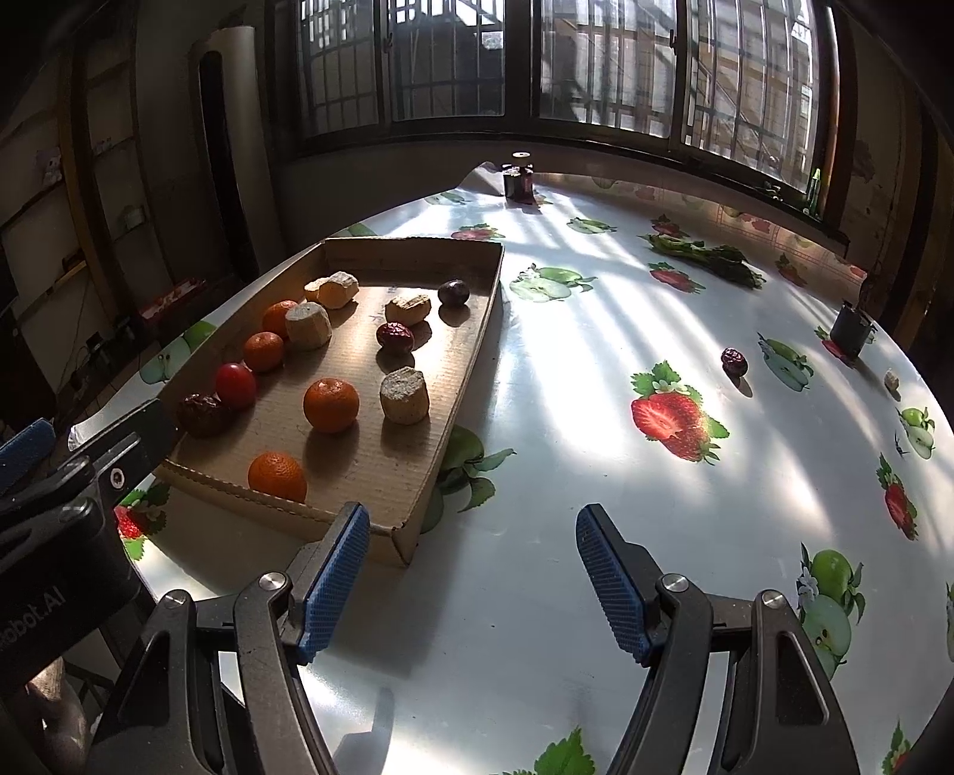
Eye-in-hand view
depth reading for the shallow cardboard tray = 0.19 m.
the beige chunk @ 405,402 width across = 0.03 m.
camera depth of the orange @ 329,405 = 0.19 m.
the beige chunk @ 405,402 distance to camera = 0.20 m.
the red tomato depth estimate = 0.21 m.
